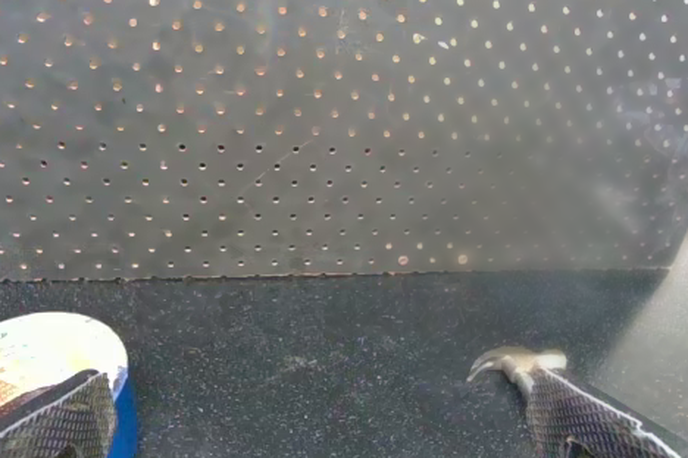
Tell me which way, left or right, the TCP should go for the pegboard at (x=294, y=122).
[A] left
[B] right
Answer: A
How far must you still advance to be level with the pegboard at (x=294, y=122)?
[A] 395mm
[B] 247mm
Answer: B
